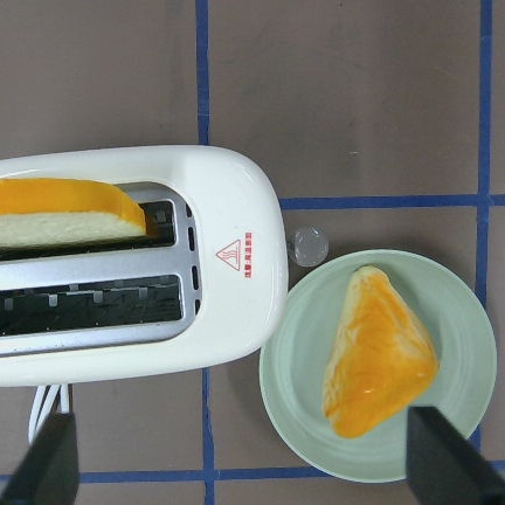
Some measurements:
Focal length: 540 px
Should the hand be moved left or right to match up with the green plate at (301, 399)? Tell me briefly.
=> Right, as far as I can tell.
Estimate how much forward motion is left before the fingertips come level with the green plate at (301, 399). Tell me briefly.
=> The green plate at (301, 399): 29.9 cm.
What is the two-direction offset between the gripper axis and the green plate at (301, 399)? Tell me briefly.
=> Go 7.7 cm right and 12.7 cm down.
